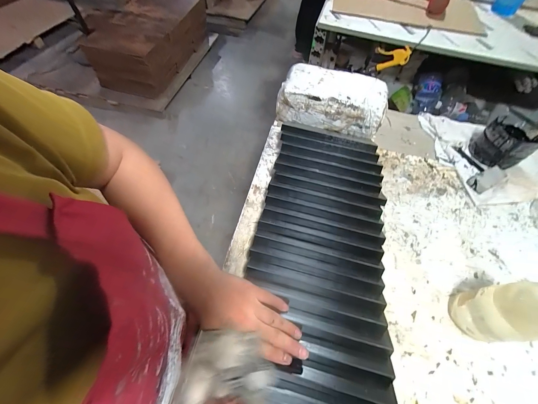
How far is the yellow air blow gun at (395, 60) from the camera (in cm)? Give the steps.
Endpoints: (375, 52), (412, 50)
Physical span: about 15.2 cm
Span in pixels = sqrt((412 - 375)^2 + (52 - 50)^2) = 37 px
Focal length: about 240 px
Depth = focal length * physical span / span in pixels = 240 * 15.2 / 37 = 98.6 cm
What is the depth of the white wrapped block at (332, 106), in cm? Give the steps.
Endpoints: (279, 89), (386, 111)
Physical span: about 26.1 cm
Span in pixels = sqrt((386 - 279)^2 + (111 - 89)^2) = 109 px
Depth = focal length * physical span / span in pixels = 240 * 26.1 / 109 = 57.5 cm
